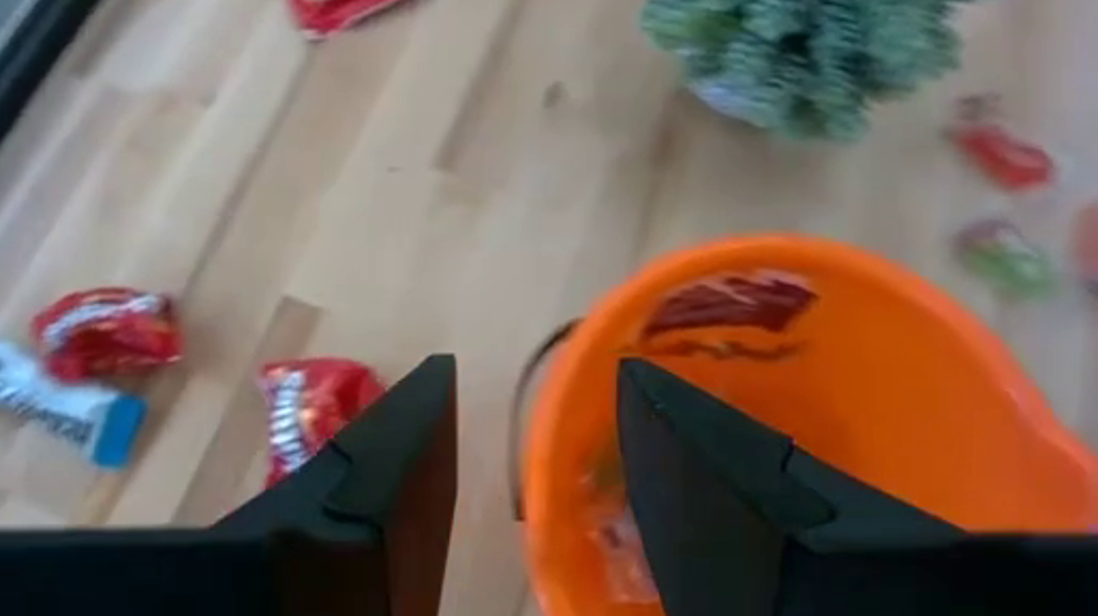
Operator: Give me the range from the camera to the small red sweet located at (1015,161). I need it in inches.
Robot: 14.9
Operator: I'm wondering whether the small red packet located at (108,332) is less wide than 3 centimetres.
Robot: No
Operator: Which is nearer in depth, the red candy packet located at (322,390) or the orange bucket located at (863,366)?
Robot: orange bucket
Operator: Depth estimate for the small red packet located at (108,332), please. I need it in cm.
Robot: 31.9
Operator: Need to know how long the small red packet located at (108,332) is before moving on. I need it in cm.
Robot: 6.5
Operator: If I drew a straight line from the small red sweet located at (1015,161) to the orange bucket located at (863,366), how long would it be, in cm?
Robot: 21.8
